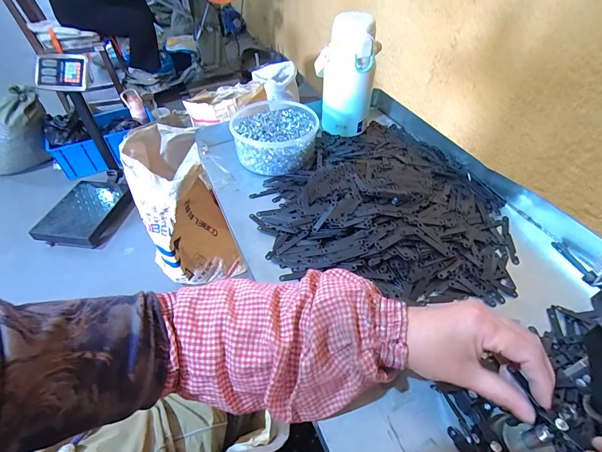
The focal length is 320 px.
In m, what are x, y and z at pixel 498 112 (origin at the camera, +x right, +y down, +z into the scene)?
(0.770, -0.442, 1.263)

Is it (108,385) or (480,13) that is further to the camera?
(480,13)

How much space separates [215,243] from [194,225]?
4.51 inches

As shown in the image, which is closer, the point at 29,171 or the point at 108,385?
the point at 108,385

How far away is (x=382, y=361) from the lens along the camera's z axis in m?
0.285

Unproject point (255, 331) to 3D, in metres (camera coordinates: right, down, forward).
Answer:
(-0.041, 0.095, 0.292)

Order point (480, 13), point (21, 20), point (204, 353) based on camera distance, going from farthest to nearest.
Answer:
point (21, 20), point (480, 13), point (204, 353)

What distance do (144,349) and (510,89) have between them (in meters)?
1.443

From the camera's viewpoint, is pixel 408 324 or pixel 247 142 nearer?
pixel 408 324

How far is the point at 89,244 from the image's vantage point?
59.12 inches

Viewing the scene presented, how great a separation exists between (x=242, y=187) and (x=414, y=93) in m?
1.393

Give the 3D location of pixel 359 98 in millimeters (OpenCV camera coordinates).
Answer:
(104, -228, 580)

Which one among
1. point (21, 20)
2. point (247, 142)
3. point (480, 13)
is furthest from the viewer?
point (21, 20)

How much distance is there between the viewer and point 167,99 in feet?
8.092

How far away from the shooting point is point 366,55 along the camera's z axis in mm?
526

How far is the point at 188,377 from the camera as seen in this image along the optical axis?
291 mm

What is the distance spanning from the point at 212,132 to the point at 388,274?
0.415 meters

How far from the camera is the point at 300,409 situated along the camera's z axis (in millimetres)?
286

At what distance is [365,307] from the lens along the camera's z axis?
285 mm

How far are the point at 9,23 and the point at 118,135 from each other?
2.577ft

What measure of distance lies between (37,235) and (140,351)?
1.622m

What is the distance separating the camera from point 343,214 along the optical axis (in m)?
0.442

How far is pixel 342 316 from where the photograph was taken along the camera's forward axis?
283 mm
